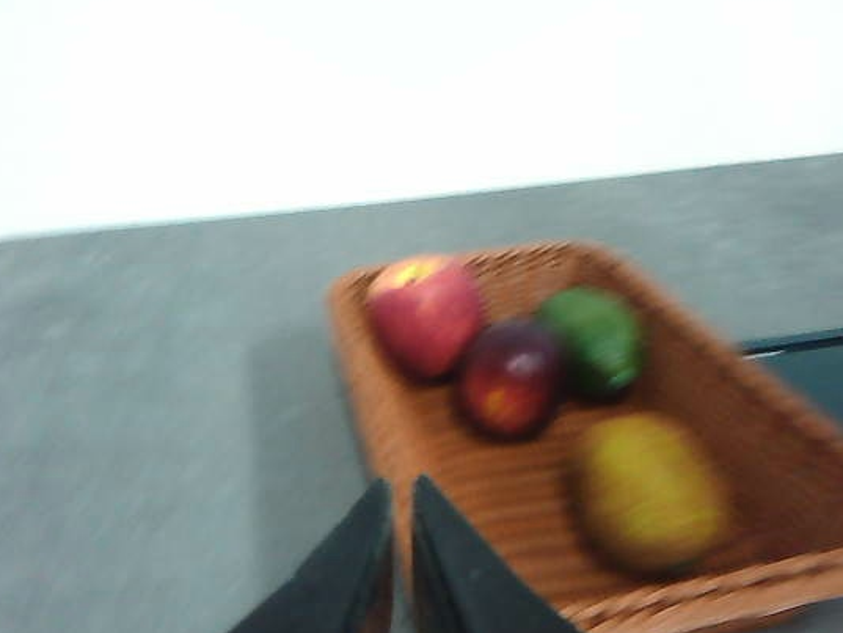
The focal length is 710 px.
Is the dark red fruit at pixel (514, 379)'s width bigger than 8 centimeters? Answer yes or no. no
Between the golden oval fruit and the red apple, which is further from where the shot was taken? the red apple
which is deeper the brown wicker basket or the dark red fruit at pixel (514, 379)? the dark red fruit
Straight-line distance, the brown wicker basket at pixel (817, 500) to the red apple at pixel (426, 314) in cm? about 20.5 centimeters
